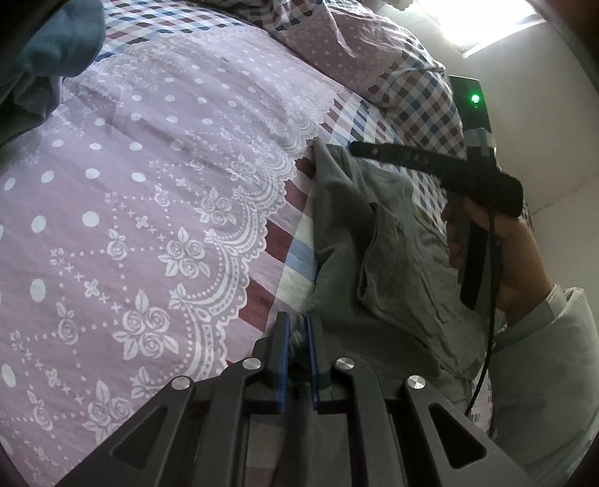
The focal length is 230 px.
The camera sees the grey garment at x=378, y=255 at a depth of 16.8 centimeters.
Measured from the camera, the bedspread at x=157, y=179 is 11.3 centimeters away.
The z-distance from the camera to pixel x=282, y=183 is 17.7 centimeters.
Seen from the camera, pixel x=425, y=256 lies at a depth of 29.7 centimeters.
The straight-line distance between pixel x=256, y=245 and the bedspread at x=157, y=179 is 7.5 centimeters.
